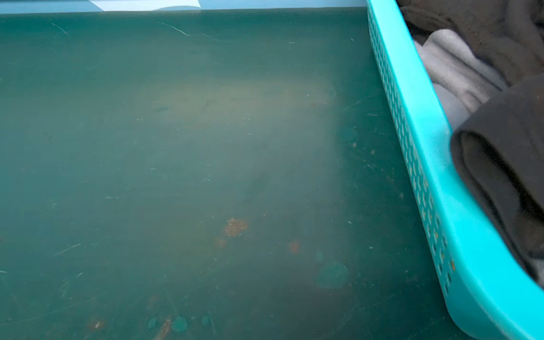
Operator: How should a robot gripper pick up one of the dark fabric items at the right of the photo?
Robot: It should pinch a raised fold of the fabric and lift it slowly so that it doesn't drag other items along.
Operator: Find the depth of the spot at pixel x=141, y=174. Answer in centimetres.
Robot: 25.0
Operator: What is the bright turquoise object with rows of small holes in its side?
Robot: It is a plastic basket.
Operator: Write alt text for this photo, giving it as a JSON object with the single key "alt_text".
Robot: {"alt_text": "A turquoise plastic basket holding dark and grey fabric sits on a worn, scratched green surface with rusty-orange spots."}
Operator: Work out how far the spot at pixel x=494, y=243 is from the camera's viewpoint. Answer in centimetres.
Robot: 8.2
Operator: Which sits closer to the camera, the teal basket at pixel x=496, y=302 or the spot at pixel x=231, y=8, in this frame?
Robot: teal basket at pixel x=496, y=302
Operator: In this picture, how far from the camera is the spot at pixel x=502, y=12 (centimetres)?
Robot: 17.5
